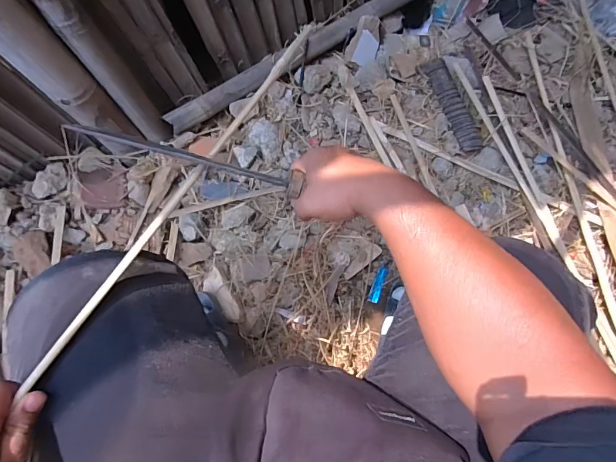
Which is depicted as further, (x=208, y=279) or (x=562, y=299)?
(x=208, y=279)

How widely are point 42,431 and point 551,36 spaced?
107.0cm

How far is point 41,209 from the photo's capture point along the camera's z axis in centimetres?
78.8

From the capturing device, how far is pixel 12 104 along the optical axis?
2.244 feet

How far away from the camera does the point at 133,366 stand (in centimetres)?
37.0

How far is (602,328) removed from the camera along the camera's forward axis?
0.674 meters

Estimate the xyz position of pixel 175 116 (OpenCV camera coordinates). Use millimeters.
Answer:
(-248, -218, 765)

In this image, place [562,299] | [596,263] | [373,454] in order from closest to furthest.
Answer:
[373,454], [562,299], [596,263]

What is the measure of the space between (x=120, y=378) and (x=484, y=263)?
1.060 feet

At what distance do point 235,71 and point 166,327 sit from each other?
585 millimetres

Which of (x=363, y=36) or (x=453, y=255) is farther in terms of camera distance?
(x=363, y=36)

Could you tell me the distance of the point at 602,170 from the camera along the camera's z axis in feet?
2.365

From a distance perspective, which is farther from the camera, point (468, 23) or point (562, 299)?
point (468, 23)

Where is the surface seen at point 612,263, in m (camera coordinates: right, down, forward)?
(0.547, 0.058, 0.684)

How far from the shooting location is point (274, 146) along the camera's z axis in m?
0.802

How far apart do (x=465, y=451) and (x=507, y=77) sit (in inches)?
30.30

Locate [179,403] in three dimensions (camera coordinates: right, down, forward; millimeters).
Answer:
(-119, 162, 386)

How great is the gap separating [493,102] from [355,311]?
0.498 meters

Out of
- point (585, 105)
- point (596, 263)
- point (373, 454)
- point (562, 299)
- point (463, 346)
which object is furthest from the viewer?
point (585, 105)

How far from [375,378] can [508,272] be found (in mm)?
192

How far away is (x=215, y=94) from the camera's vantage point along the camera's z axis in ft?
2.553

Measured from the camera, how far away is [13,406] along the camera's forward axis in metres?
0.337

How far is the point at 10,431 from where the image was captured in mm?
328
